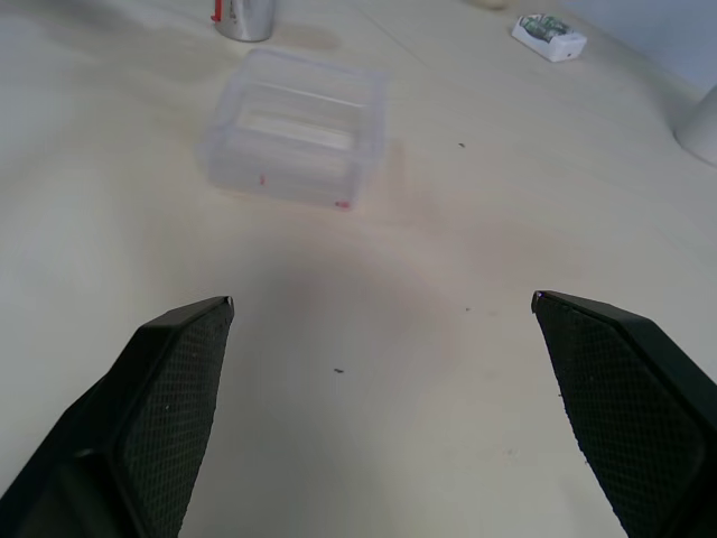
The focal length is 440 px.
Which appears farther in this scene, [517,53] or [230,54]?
[517,53]

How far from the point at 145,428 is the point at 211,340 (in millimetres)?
29

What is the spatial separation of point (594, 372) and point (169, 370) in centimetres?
7.3

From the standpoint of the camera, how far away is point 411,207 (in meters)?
0.290

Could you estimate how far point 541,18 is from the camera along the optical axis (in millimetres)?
564

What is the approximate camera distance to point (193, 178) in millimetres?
260

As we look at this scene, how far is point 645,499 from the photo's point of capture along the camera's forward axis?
0.065 meters

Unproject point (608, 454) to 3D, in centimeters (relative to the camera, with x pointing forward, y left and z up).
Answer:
(7.4, -4.3, -3.2)

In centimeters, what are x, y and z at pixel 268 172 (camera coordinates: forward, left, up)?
(27.8, 5.3, 5.9)

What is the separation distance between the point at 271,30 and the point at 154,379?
1.357 ft

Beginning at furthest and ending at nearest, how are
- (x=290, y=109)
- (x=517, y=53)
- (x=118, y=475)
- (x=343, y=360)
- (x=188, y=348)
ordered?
(x=517, y=53), (x=290, y=109), (x=343, y=360), (x=188, y=348), (x=118, y=475)

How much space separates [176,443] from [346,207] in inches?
8.51

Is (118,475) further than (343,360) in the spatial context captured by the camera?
No

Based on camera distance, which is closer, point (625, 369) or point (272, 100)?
point (625, 369)

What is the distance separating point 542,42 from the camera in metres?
0.539

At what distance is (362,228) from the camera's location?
10.49 inches

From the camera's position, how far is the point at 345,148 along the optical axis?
315mm

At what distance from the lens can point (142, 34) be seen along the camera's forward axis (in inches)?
14.19

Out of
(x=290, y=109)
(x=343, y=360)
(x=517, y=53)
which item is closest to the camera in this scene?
(x=343, y=360)

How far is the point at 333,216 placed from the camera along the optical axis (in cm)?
26.7

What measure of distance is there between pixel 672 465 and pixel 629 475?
1.0cm

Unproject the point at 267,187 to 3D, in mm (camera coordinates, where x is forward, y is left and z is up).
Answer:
(270, 53, 48)

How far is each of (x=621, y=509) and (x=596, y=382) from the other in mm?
20
